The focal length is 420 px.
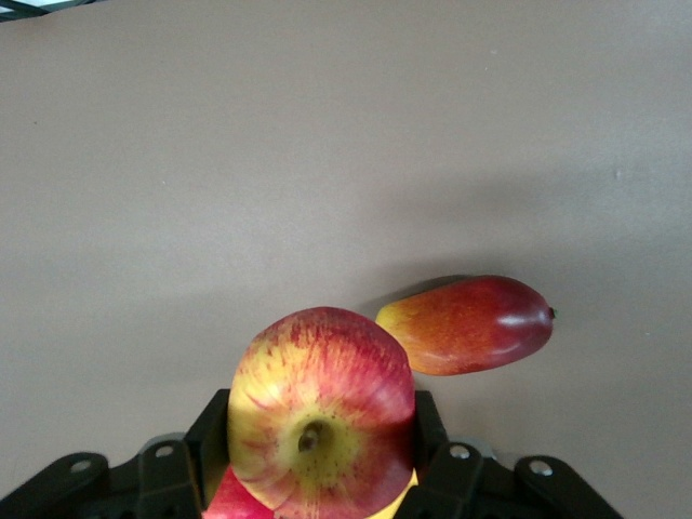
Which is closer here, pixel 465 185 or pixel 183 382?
pixel 465 185

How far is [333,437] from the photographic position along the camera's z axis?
0.424 ft

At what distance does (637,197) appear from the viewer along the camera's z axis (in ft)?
1.02

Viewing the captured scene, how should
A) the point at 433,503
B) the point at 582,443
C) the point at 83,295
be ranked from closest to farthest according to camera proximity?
the point at 433,503 → the point at 582,443 → the point at 83,295

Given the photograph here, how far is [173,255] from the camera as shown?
1.142 ft

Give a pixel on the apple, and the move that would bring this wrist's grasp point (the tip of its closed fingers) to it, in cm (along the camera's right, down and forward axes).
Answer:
(324, 415), offset (0.3, -1.6, -3.6)

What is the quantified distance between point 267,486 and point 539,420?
277mm

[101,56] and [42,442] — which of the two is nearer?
[101,56]

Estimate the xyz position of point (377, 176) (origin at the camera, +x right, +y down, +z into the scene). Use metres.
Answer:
(0.022, -0.068, 0.327)

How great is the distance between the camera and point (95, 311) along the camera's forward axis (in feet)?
1.18

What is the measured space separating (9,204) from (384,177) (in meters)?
0.32

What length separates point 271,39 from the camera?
1.063ft

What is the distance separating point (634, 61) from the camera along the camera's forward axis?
30.2cm

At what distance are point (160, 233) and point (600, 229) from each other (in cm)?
34.9

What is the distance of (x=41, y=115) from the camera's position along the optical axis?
0.35 m

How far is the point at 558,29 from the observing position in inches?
11.99

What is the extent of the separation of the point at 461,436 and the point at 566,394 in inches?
3.53

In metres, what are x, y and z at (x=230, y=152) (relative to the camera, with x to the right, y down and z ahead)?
(-0.095, -0.089, 0.335)
